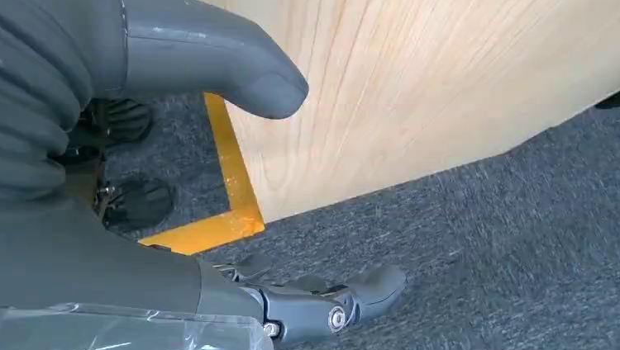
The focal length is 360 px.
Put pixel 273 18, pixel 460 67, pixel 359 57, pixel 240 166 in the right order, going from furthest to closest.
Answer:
pixel 240 166 → pixel 460 67 → pixel 359 57 → pixel 273 18

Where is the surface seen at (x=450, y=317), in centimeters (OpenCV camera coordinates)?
(26.6, 26.9, 66.2)

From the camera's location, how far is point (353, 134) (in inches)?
14.35

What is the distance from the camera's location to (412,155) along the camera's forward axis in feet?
1.75

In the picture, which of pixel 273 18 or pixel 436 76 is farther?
pixel 436 76

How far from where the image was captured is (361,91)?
276mm

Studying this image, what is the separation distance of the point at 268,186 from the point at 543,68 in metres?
0.32

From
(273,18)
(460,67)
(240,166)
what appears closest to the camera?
(273,18)

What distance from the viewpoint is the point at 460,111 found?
402 mm

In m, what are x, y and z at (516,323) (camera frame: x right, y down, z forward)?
(0.391, 0.282, 0.663)

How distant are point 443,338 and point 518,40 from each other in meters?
0.56

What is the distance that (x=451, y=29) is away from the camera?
9.08 inches

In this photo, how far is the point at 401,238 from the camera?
69.9 centimetres

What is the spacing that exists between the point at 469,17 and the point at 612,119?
2.543ft

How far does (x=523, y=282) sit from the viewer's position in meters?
0.68

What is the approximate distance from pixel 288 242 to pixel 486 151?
1.356ft

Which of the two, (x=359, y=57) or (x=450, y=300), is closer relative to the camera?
(x=359, y=57)

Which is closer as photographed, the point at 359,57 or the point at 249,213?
the point at 359,57

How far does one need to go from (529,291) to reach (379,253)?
301mm

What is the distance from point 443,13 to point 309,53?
83 mm

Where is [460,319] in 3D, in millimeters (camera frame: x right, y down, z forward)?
(283, 272, 662)

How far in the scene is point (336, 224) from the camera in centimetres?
70.1

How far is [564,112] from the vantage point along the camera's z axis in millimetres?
556
